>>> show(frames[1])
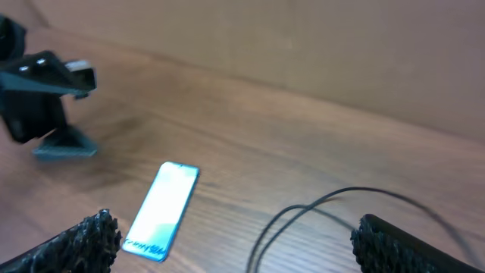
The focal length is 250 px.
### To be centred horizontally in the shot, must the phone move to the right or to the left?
right

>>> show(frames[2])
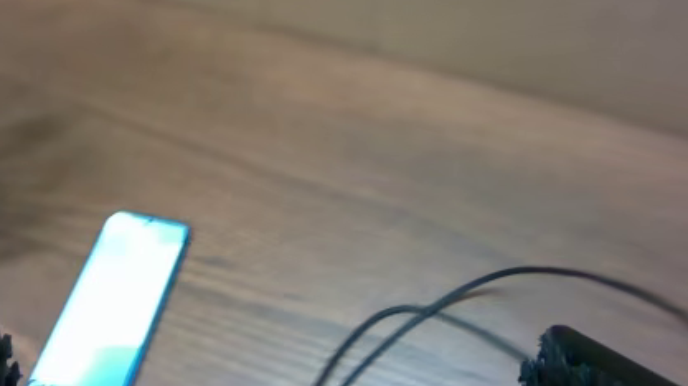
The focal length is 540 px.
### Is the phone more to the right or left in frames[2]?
left

